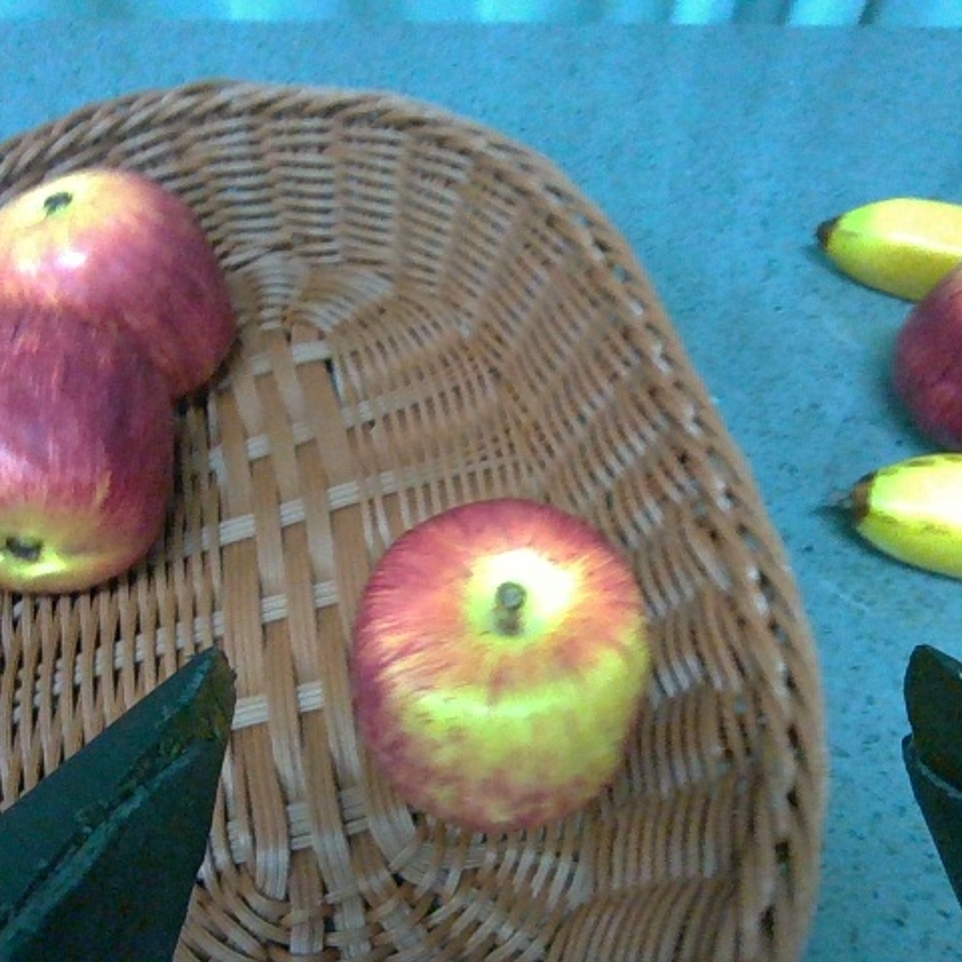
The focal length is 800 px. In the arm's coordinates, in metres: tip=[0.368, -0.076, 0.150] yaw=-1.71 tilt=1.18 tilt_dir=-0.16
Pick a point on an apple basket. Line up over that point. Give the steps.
Apple basket: pixel (455, 335)
Going straight down, the gripper lands at: (507, 823)
Error right in the picture ≈ -0.014 m
Error up in the picture ≈ 0.181 m
Picture right, in the arm's axes = (cos(yaw), sin(yaw)) = (cos(-1.71), sin(-1.71)) = (-0.139, -0.990)
Picture up, in the arm's axes = (-sin(yaw), cos(yaw)) = (0.990, -0.139)
Move = error right × picture right + error up × picture up = -0.014 × (-0.139, -0.990) + 0.181 × (0.990, -0.139) = (0.181, -0.011) m
New position = tip + move = (0.368, -0.076) + (0.181, -0.011) = (0.549, -0.087) m
Distance to move = √(0.181² + (-0.011)²) = 0.181 m
Lined up before moving (within 0.02 m)? 0.181 ≥ 0.02, so no
